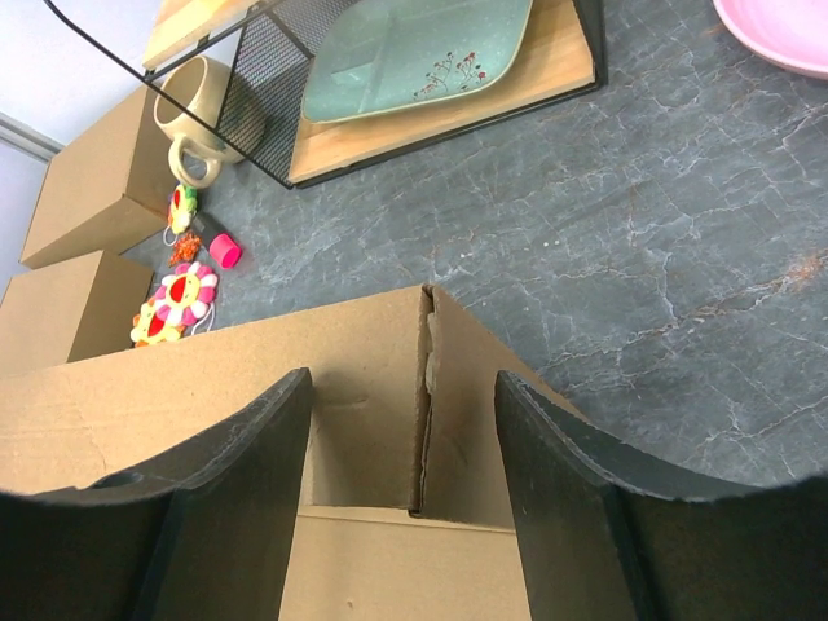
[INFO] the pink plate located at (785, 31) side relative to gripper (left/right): Right
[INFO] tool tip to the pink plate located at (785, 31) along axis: 213 mm
